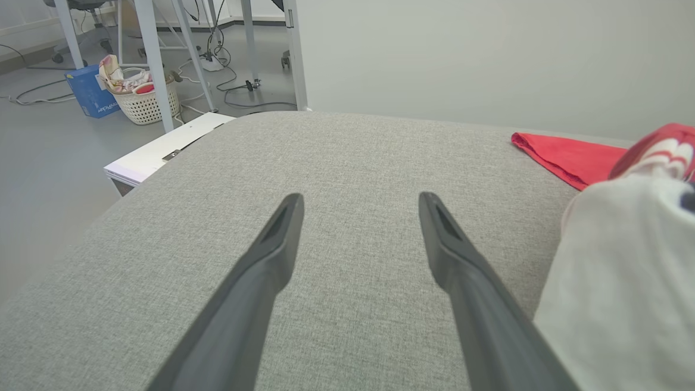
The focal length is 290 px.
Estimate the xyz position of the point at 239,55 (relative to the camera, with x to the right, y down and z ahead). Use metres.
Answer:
(-0.750, -0.970, 1.958)

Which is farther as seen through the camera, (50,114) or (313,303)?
(50,114)

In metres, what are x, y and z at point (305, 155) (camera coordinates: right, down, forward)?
(-0.046, -0.045, 0.318)

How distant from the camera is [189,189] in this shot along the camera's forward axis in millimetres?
287

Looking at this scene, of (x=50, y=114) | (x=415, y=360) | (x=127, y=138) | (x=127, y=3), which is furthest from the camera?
(x=127, y=3)

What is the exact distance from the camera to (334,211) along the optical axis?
0.245 m

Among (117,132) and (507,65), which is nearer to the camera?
(507,65)

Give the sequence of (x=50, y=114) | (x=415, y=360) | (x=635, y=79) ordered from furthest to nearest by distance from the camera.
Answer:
(x=50, y=114), (x=635, y=79), (x=415, y=360)

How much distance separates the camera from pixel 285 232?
0.085 meters

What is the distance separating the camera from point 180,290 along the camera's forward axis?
199 mm

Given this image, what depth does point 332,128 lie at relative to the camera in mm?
374

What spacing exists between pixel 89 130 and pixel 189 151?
125.4 cm

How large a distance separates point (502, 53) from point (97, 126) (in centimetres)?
154.5

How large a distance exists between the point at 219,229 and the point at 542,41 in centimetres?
57.7

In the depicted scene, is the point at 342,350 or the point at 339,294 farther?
the point at 339,294

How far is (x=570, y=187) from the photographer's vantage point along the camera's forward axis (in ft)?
0.847

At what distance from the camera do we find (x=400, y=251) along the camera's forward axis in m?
0.212

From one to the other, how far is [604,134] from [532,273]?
1.739 feet

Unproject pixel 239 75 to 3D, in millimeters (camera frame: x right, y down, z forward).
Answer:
(-627, -698, 1654)

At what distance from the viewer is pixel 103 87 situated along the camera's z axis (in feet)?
4.025

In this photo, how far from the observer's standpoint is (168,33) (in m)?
2.363

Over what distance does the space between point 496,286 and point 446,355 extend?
0.117 meters

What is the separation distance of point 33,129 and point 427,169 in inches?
70.98
